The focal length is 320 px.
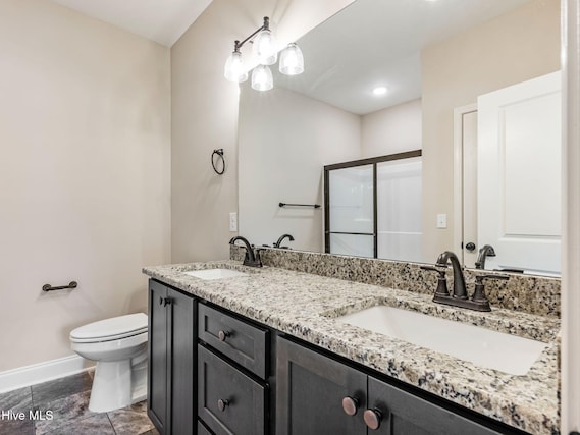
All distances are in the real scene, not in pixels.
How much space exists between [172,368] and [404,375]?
117cm

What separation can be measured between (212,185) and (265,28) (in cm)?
103

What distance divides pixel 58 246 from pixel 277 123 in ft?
5.80

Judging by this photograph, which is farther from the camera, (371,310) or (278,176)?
(278,176)

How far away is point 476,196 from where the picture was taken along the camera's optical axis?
1.04m

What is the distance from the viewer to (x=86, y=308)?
7.69 feet

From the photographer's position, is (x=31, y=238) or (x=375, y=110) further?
(x=31, y=238)

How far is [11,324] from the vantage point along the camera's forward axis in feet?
6.80

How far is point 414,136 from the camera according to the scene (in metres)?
1.21

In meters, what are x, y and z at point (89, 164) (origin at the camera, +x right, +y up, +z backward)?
(-1.48, 0.39, -2.36)

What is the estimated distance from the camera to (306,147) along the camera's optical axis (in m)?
1.67

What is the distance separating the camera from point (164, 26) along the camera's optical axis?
2485 millimetres

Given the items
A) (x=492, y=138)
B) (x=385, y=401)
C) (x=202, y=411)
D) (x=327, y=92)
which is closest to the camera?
(x=385, y=401)

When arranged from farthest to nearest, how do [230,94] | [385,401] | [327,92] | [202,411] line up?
[230,94]
[327,92]
[202,411]
[385,401]

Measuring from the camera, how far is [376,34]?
1.31 meters

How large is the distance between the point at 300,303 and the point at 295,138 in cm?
100

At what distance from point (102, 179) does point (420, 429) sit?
101 inches

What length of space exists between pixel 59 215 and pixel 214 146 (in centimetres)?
120

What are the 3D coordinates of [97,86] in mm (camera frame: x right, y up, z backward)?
(-1445, 986, -2394)

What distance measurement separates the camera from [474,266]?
1038 mm

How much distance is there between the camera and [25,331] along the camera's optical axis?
2.12m

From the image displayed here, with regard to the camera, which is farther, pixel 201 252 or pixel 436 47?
pixel 201 252

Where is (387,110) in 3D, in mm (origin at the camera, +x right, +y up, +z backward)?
(388, 425, -1280)
